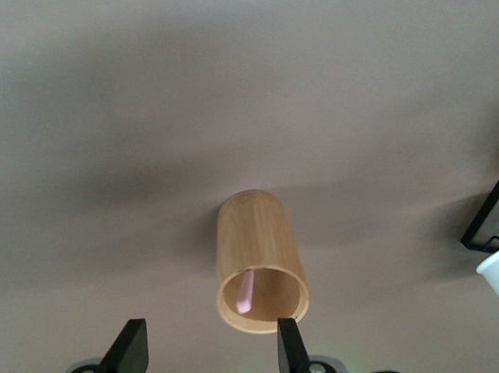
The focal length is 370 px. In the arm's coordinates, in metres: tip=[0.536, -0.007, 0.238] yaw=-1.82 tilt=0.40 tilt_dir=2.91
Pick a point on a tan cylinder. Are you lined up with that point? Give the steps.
Tan cylinder: at (256, 239)
Spot straight below the gripper: (220, 142)
Offset right in the image ≈ 0.031 m
Offset up in the image ≈ -0.057 m
Image right, in the arm's axes = (cos(yaw), sin(yaw)) = (cos(-1.82), sin(-1.82)) = (-0.247, -0.969)
Image up, in the arm's axes = (-sin(yaw), cos(yaw)) = (0.969, -0.247)
Move = offset right * image right + offset up * image up = 0.031 * (-0.247, -0.969) + (-0.057) * (0.969, -0.247) = (-0.063, -0.016) m
Goal = tip + move = (0.536, -0.007) + (-0.063, -0.016) = (0.473, -0.023) m
Length of the move = sqrt((-0.063)^2 + (-0.016)^2) = 0.065 m
Lined up (within 0.02 m)? 0.065 >= 0.02, so no
